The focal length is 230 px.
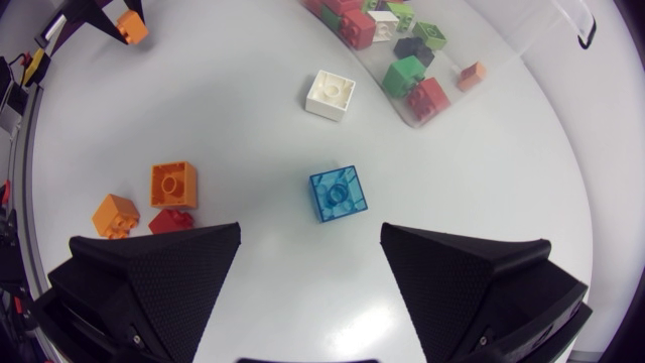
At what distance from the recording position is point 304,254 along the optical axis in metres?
0.16

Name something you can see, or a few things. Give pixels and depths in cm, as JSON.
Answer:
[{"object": "blue brick", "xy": [338, 194], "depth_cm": 15.1}]

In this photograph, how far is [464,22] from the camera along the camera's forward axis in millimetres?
84

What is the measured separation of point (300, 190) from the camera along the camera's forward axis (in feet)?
0.56

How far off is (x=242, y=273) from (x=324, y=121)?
0.14 meters

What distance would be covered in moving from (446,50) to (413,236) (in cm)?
11.1

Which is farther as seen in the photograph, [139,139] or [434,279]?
[139,139]

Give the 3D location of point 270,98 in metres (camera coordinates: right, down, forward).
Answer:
(-0.037, -0.062, 0.190)

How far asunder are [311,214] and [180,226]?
0.305 feet

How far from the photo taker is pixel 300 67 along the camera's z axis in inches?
8.01

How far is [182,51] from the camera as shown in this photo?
0.663 ft

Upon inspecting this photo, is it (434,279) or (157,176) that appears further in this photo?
(157,176)

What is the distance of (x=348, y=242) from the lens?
16.1cm

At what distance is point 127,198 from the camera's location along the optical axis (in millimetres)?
153

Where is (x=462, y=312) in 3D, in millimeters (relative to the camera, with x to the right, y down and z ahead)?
(45, 43, 48)

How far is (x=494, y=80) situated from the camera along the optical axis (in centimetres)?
23.7

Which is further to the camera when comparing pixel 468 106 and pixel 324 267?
pixel 468 106

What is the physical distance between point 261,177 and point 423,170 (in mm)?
135
